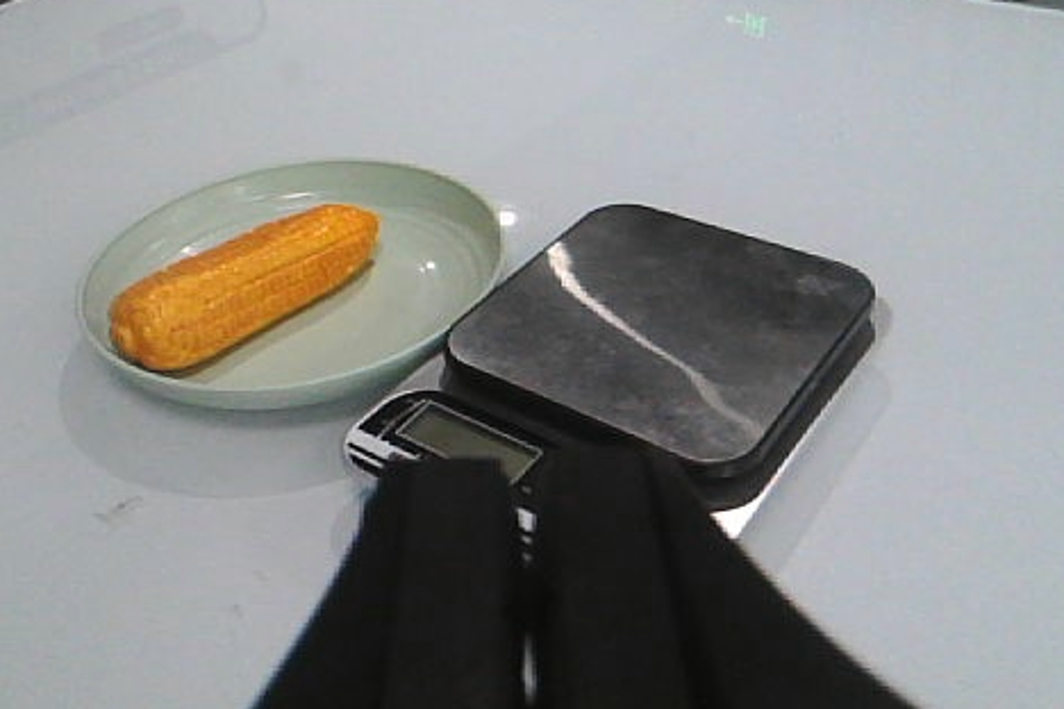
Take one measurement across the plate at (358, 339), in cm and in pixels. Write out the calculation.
Real span ~ 19.1 cm
Opposite edges: (84, 327), (501, 244)
Span in pixels = sqrt((501 - 84)**2 + (327 - 244)**2) = 425 px
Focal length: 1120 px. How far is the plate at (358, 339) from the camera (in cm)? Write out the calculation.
Distance from the camera = focal length * real span / span in pixels = 1120 * 19.1 / 425 = 50.3 cm
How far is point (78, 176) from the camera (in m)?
0.677
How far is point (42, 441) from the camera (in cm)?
46.8
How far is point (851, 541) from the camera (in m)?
0.394
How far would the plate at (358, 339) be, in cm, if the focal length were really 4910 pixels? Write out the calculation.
Distance from the camera = focal length * real span / span in pixels = 4910 * 19.1 / 425 = 220.7 cm
